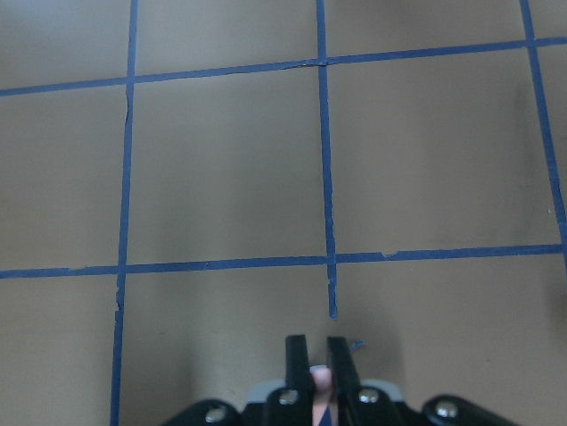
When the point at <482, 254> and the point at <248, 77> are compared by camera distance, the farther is the point at <248, 77>.
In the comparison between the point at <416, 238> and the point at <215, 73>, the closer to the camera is the point at <416, 238>.
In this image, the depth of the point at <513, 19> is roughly 48.1 centimeters.
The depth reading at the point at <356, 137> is 47.7 centimeters.
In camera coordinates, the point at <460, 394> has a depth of 41.2 centimeters.
